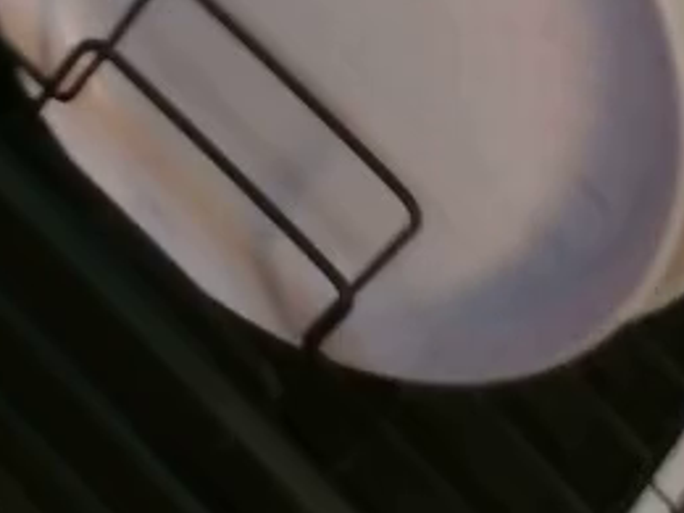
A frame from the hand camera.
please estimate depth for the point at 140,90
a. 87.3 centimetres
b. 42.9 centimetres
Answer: b
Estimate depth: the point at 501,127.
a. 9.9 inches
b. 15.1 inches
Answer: b
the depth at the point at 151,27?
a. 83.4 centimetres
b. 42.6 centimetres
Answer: b
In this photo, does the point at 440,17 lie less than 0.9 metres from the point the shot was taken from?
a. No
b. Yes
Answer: b
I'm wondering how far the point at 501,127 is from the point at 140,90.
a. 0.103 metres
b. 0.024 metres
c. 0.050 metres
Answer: a
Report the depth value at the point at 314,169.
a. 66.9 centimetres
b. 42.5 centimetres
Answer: b
